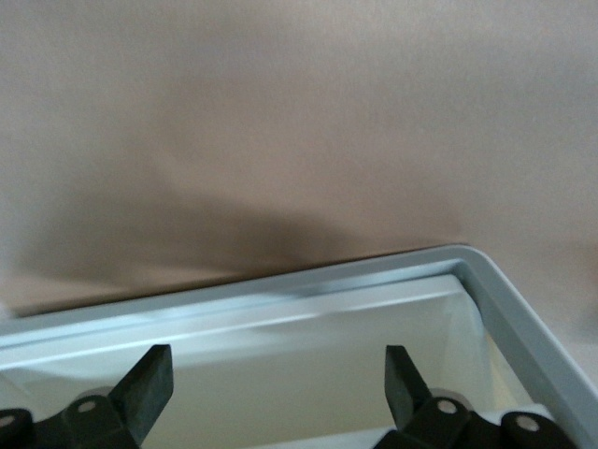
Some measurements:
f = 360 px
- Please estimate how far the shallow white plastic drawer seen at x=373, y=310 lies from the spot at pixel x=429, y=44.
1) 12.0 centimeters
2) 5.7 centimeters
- 1
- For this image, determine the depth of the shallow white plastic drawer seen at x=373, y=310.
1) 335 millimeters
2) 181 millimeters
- 2
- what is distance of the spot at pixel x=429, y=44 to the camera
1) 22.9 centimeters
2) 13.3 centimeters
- 2
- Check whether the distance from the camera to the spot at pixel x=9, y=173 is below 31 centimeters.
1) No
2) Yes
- 2
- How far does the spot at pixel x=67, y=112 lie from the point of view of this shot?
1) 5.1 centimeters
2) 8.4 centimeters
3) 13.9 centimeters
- 3
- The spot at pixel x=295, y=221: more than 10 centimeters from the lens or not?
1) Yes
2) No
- 1
